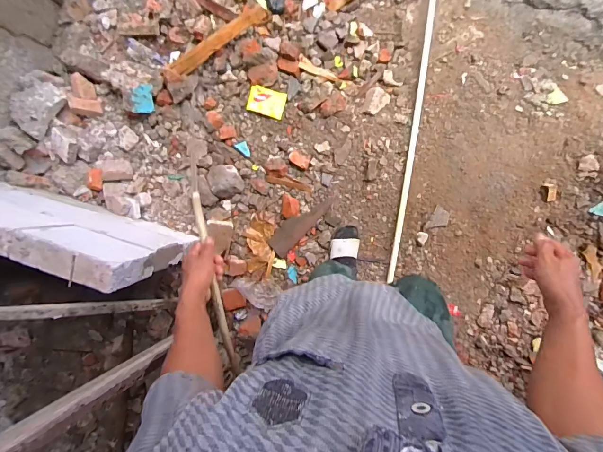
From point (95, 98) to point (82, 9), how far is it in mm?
400

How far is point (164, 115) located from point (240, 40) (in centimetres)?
41.7

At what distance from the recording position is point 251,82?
4.448ft

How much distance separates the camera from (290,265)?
1332mm

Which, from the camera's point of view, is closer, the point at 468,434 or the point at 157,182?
the point at 468,434

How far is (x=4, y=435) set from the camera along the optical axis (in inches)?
27.50

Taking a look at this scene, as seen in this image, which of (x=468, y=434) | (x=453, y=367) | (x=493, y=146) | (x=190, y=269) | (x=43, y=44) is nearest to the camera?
(x=468, y=434)

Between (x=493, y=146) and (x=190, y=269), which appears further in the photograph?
(x=493, y=146)

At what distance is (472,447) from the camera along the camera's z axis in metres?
0.223

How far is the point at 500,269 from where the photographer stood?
1.269 meters

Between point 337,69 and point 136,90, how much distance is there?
2.512 feet

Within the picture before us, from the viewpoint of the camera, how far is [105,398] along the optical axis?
891mm

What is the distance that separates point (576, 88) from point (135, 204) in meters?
1.672

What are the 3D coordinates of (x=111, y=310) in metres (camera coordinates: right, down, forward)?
(-0.543, 0.241, 1.007)

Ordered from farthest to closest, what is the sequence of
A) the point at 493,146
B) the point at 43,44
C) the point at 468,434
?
the point at 43,44, the point at 493,146, the point at 468,434

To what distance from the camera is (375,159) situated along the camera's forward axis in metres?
1.311

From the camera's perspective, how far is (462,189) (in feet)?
4.166

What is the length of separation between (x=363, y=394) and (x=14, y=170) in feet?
5.330

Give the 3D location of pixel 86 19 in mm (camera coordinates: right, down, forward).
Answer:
(-899, -865, 1473)

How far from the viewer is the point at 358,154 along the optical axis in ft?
4.310

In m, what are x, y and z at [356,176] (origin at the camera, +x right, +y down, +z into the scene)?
(0.205, -0.187, 1.322)

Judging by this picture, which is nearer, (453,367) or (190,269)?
(453,367)

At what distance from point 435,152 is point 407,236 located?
12.74 inches
